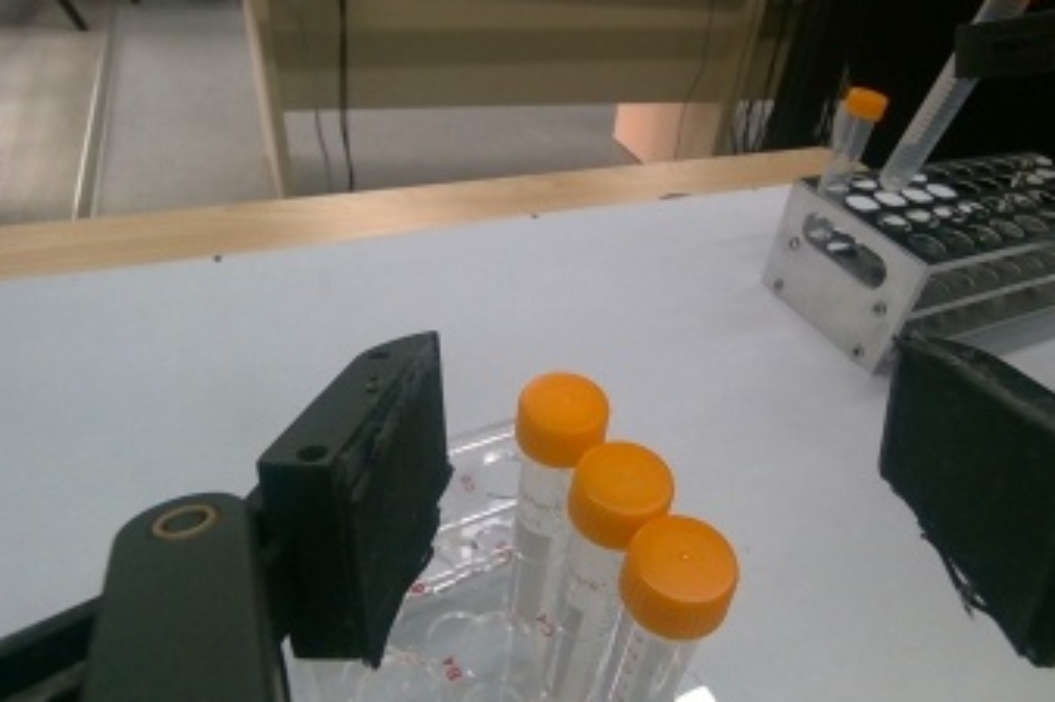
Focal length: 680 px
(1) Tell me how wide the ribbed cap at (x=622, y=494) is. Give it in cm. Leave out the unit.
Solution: 2.3
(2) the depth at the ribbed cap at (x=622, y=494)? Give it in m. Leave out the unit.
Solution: 0.134
